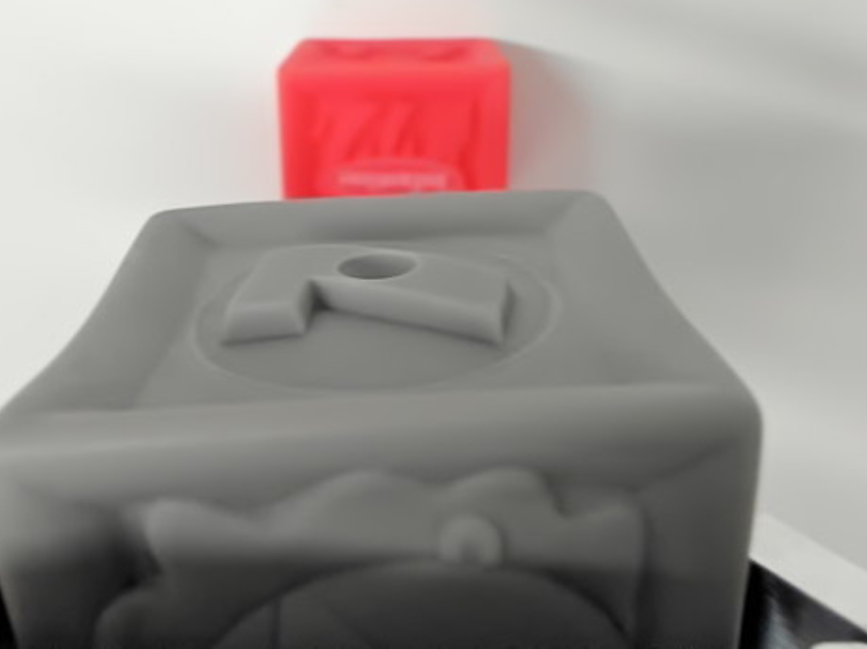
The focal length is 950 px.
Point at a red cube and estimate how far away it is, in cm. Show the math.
Pixel: (381, 115)
Edge pixels: (282, 118), (507, 114)
Apparent span = sqrt((507 - 282)^2 + (118 - 114)^2) = 225 px
Physical span ≈ 5.2 cm
Distance from the camera = focal length * physical span / apparent span = 950 * 5.2 / 225 = 22.0 cm
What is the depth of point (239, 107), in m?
0.270
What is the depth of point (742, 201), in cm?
27.8
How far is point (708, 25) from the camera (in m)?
0.264
